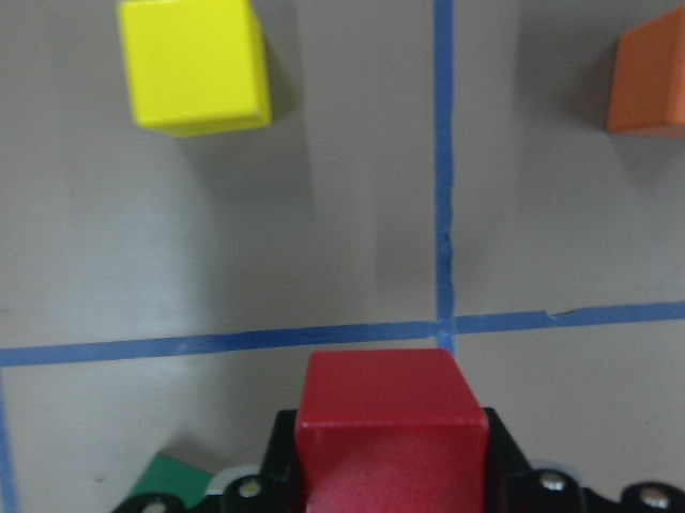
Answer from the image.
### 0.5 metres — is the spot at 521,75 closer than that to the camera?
yep

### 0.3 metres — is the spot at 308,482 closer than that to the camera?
yep

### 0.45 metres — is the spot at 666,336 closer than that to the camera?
yep

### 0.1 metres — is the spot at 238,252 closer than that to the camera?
nope

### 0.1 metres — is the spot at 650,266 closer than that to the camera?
nope

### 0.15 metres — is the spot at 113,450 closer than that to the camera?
nope

